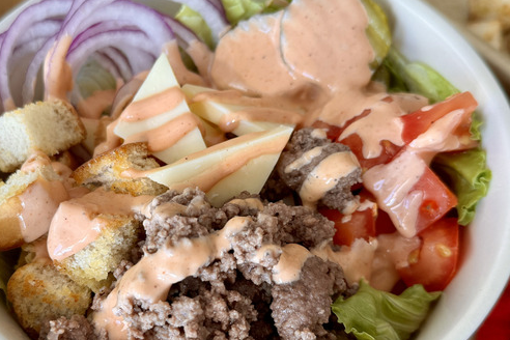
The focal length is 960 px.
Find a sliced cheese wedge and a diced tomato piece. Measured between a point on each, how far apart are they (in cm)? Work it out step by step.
Sliced cheese wedge: pixel (227, 166), depth: about 26.7 cm
Diced tomato piece: pixel (408, 193), depth: about 27.1 cm
Offset across the image: about 5.2 cm
Depth offset = 27.1 - 26.7 = 0.4 cm
Distance = sqrt(offset across the image^2 + depth offset^2) = sqrt(5.2^2 + 0.4^2) = 5.2 cm
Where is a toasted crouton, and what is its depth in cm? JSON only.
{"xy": [10, 208], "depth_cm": 25.9}
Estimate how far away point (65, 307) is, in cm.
25.8
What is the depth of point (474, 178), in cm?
27.1
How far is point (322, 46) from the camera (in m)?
0.296
